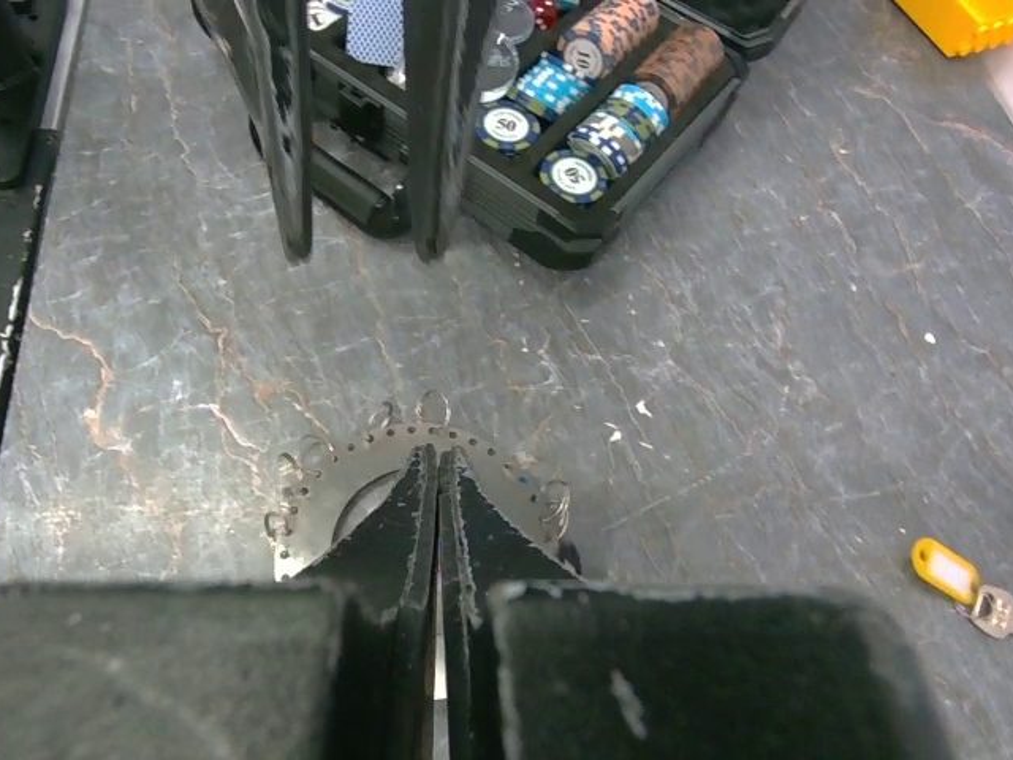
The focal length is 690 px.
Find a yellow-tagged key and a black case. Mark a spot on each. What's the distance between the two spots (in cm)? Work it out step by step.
Yellow-tagged key: at (945, 570), depth ≈ 35.2 cm
Black case: at (559, 230), depth ≈ 38.3 cm
Difference in the image plane ≈ 26.8 cm
Depth difference = 38.3 - 35.2 = 3.1 cm
Distance = √(difference in the image plane² + depth difference²) = √(26.8² + 3.1²) = 27.0 cm
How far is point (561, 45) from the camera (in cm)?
43.9
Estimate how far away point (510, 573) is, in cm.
8.1
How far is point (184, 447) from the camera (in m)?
0.363
